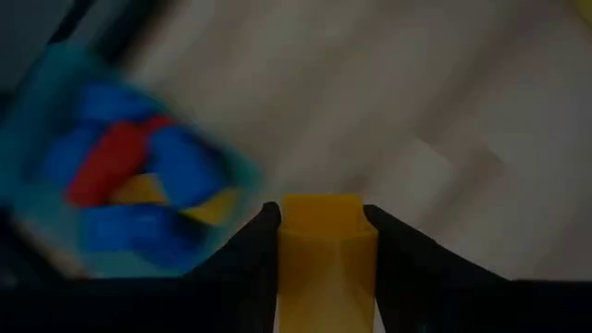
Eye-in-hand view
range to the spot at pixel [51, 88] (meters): 0.23
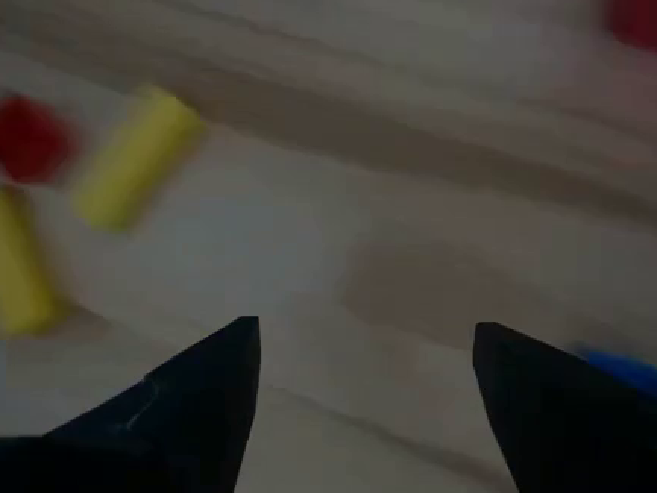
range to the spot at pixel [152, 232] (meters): 0.25
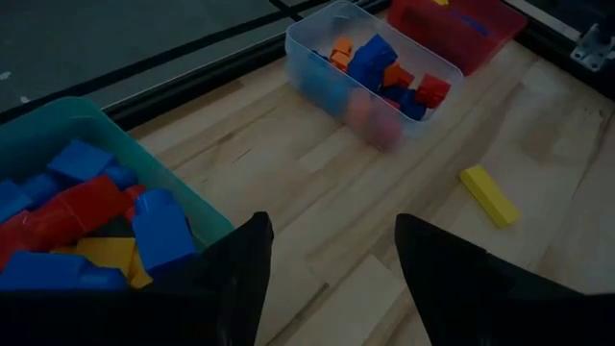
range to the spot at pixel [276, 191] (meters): 0.31
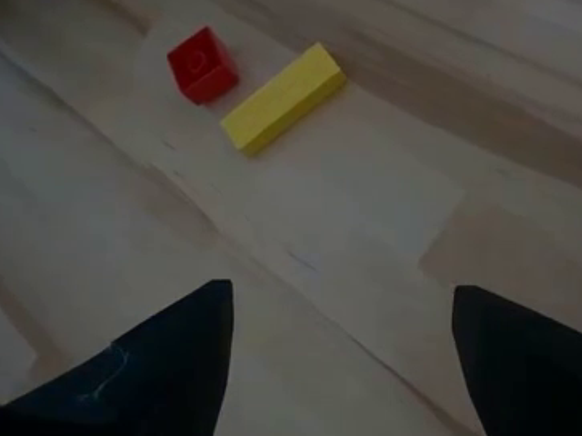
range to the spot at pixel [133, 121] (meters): 0.35
